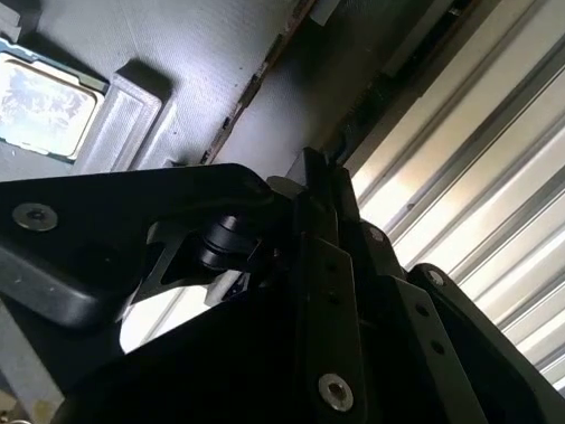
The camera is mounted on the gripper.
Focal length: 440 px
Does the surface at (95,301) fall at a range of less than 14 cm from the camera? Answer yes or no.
Yes.
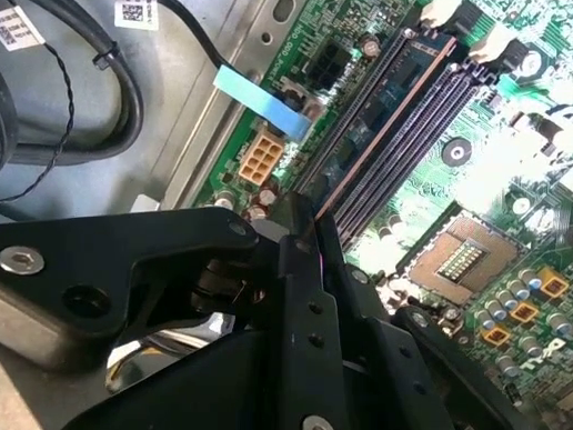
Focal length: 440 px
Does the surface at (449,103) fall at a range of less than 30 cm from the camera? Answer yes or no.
Yes.
